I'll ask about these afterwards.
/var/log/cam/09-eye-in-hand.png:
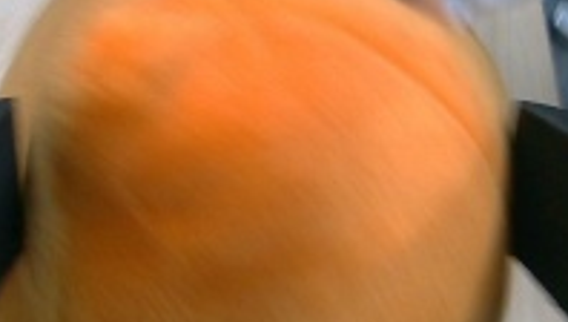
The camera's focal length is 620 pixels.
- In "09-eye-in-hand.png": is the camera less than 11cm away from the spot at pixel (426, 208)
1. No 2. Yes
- 2.
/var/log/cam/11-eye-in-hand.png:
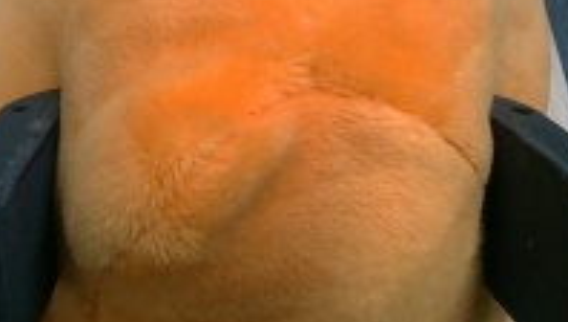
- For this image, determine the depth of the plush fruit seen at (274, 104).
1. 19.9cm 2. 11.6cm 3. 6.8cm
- 3.
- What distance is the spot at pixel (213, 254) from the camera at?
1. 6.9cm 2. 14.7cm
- 1.
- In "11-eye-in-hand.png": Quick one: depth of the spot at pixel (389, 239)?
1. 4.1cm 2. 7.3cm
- 2.
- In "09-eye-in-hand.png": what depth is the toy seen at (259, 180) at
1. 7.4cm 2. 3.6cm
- 1.
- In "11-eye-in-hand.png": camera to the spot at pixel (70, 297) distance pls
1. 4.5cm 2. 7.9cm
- 2.
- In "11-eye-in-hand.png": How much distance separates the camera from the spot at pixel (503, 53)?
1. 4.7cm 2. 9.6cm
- 2.
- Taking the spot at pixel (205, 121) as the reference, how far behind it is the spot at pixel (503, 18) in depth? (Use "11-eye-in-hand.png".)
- 2.5cm.
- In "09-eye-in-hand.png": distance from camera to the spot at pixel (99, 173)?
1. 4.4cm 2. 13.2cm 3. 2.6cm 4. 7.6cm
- 4.
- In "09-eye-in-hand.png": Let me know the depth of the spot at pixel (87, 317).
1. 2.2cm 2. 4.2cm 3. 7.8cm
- 3.
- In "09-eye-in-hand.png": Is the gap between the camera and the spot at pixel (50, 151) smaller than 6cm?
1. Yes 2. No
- 2.
